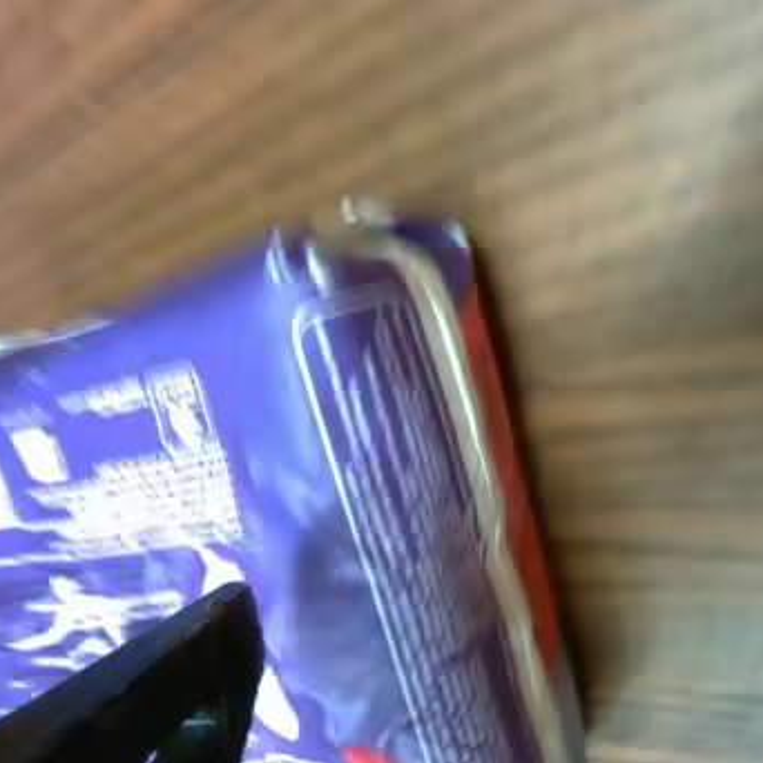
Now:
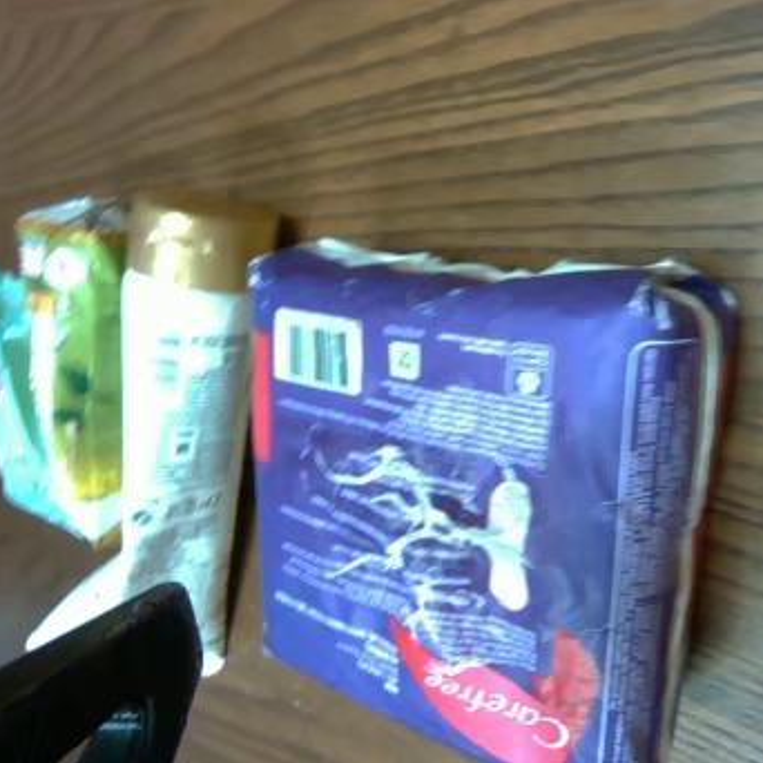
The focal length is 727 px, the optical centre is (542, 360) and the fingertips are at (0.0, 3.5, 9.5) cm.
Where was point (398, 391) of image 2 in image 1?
[50, 501]
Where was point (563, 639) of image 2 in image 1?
[360, 757]
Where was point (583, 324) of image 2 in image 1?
[219, 319]
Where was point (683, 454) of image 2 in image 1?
[430, 446]
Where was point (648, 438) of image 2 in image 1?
[363, 442]
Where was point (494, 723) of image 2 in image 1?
out of view
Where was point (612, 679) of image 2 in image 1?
out of view
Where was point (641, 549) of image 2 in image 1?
[413, 597]
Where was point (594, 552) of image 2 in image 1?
[351, 622]
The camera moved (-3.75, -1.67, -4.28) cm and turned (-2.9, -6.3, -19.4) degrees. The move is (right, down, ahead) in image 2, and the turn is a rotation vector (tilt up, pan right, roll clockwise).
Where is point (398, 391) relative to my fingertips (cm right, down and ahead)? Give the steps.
In image 1: (50, 501)
Lens distortion: small
Without the rotation = (50, 501) rotated by (2.9, 6.3, 19.4) degrees = (148, 310)
Parallax in x = 148 − 398 = -250 px
Pixels from centre = 148 − 542 = -394 px
Depth = (focal length × move right − pixels from centre × move ahead) ÷ parallax = (727 × (-3.75) − (-394) × (-4.28)) ÷ (-250) = (-2726.25 − 1686.32) ÷ (-250) = -4412.57 ÷ (-250) = 17.7 cm
Right of the camera = (x − centre x) × depth ÷ focal length = (398 − 542) × 17.7 ÷ 727 = -3.5 cm
Down from the camera = (y − centre y) × depth ÷ focal length = (391 − 360) × 17.7 ÷ 727 = 0.8 cm
Offset = (right, down, depth) − fingertips = (-3.5, 0.8, 17.7) − (0.0, 3.5, 9.5) = (-3.5, -2.7, 8.2) cm
Is that point where the fingertips would close? no
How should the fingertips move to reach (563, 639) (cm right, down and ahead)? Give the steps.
In image 1: (360, 757)
Lens distortion: small
Without the rotation = (360, 757) rotated by (2.9, 6.3, 19.4) degrees = (337, 635)
Parallax in x = 337 − 563 = -226 px
Pixels from centre = 337 − 542 = -205 px
Depth = (focal length × move right − pixels from centre × move ahead) ÷ parallax = (727 × (-3.75) − (-205) × (-4.28)) ÷ (-226) = (-2726.25 − 877.4) ÷ (-226) = -3603.65 ÷ (-226) = 15.9 cm
Right of the camera = (x − centre x) × depth ÷ focal length = (563 − 542) × 15.9 ÷ 727 = 0.5 cm
Down from the camera = (y − centre y) × depth ÷ focal length = (639 − 360) × 15.9 ÷ 727 = 6.1 cm
Offset = (right, down, depth) − fingertips = (0.5, 6.1, 15.9) − (0.0, 3.5, 9.5) = (0.5, 2.6, 6.4) cm
Is that point where the fingertips would close? no
